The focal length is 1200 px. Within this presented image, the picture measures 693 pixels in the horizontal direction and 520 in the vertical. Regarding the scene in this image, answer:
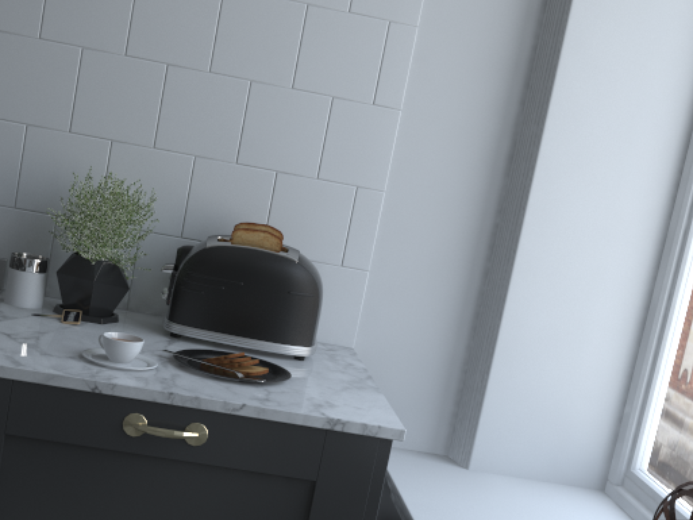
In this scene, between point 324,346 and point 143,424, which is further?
point 324,346

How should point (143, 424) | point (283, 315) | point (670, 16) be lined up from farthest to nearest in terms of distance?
1. point (670, 16)
2. point (283, 315)
3. point (143, 424)

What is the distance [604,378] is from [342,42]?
2.87 feet

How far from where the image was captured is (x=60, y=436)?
1.83m

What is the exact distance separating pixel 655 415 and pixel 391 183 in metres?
0.72

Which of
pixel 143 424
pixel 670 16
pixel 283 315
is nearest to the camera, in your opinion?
pixel 143 424

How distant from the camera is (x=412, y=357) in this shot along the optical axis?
8.29ft

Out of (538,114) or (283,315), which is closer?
(283,315)

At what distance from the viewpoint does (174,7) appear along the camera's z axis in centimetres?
237

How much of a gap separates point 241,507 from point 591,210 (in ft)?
3.25

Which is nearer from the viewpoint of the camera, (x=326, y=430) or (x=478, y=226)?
(x=326, y=430)

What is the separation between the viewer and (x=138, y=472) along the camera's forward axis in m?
1.86

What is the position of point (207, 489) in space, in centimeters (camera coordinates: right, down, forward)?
(-22, 37, 188)

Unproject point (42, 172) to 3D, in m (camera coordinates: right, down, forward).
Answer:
(-0.60, -0.17, 2.38)

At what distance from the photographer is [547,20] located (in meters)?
2.44

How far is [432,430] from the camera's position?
8.38 ft

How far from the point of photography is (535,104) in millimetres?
2439

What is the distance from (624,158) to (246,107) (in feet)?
2.51

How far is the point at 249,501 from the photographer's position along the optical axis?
1894mm

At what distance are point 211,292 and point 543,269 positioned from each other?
69cm

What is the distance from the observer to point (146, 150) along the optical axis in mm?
2396

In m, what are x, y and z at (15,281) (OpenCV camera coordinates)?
(-0.63, 0.04, 2.25)

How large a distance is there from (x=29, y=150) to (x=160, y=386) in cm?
74
